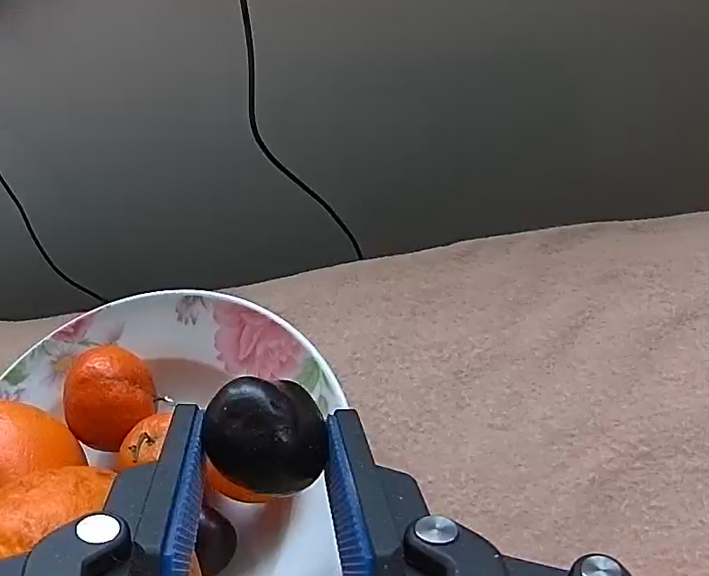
Quick one: depth of the point at column 11, row 186?

37.6cm

How far back from the lens is the point at column 376, row 409?

19.7cm

Is the point at column 330, row 455 nearer to the point the photo was taken from than the point at column 585, row 179? Yes or no?

Yes

